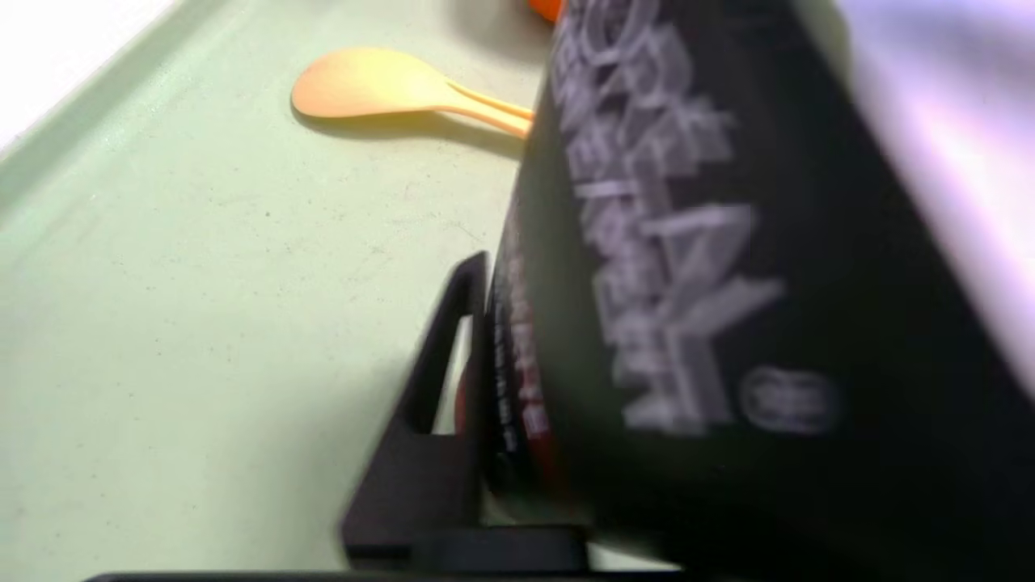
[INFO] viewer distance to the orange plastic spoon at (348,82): 19.1 centimetres
